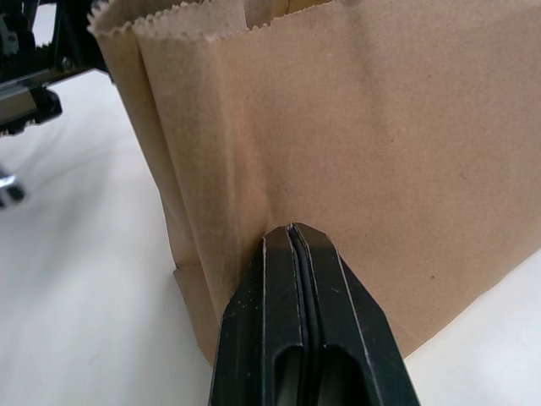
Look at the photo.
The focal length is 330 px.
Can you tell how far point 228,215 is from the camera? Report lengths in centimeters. 7.6 cm
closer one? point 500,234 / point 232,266 point 232,266
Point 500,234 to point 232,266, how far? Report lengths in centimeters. 10.8 cm
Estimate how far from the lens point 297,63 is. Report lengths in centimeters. 8.5 cm
